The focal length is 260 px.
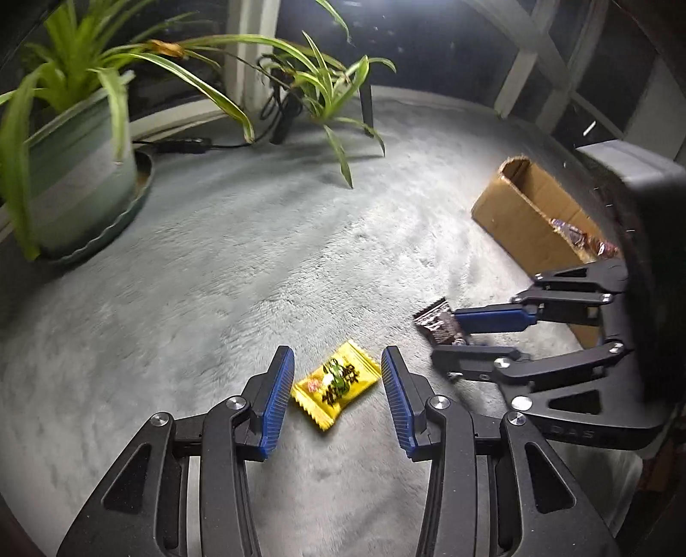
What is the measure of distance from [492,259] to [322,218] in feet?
0.53

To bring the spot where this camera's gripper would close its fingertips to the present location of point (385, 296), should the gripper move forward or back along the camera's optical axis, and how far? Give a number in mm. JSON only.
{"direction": "forward", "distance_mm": 43}

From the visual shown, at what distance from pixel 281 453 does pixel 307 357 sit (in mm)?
56

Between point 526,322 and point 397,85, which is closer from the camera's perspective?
point 526,322

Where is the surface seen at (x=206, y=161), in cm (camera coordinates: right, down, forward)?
(-13.3, -12.5, 22.2)

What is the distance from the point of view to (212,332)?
138 mm

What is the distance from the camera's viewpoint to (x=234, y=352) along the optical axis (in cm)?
13.4

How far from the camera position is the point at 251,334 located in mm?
143

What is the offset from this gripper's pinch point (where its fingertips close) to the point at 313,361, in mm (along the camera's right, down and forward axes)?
(-13, 8, 10)

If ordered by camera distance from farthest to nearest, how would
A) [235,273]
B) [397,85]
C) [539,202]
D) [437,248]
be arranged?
[397,85], [539,202], [437,248], [235,273]

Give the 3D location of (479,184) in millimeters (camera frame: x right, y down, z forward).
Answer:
(192, -135, 301)

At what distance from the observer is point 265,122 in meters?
0.28

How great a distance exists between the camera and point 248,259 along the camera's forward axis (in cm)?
16.9

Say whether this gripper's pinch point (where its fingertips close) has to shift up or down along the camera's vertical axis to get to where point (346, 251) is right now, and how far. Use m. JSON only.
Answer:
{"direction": "up", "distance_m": 0.058}

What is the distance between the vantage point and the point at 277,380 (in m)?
0.09

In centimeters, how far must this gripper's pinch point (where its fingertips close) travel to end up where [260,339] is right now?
4.5

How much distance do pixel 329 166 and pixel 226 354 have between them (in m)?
0.20

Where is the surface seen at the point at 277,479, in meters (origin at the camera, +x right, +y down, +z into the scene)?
(-0.030, 0.097, 0.102)

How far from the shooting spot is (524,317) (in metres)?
0.13

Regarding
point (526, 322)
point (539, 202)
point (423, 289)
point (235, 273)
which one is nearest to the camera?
point (526, 322)

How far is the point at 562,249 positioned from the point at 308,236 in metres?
0.22

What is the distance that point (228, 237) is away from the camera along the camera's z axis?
0.579 ft

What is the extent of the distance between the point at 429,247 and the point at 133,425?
24.4cm

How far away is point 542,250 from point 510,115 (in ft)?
3.48

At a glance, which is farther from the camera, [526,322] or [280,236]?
[280,236]

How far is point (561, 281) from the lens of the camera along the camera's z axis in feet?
0.40

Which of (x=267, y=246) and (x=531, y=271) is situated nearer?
(x=267, y=246)
